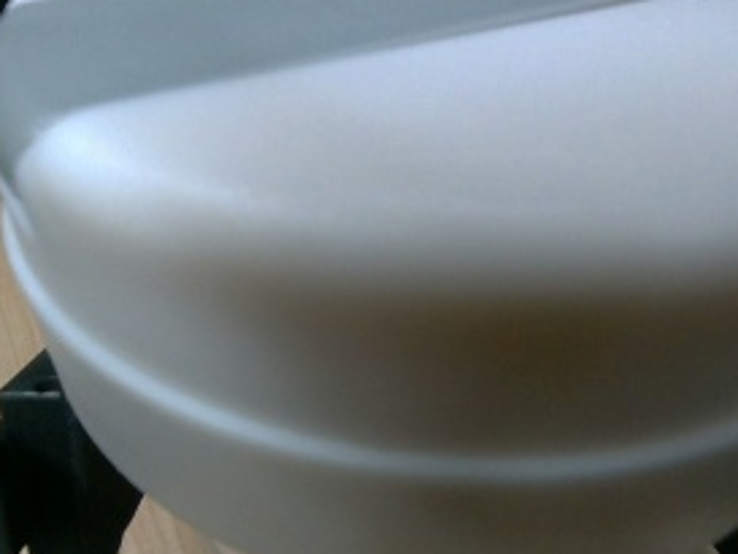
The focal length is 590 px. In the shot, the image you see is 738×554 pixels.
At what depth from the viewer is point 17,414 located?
7.0 cm

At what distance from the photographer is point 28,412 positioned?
70mm

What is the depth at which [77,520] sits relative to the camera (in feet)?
0.243

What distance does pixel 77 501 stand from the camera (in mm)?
73
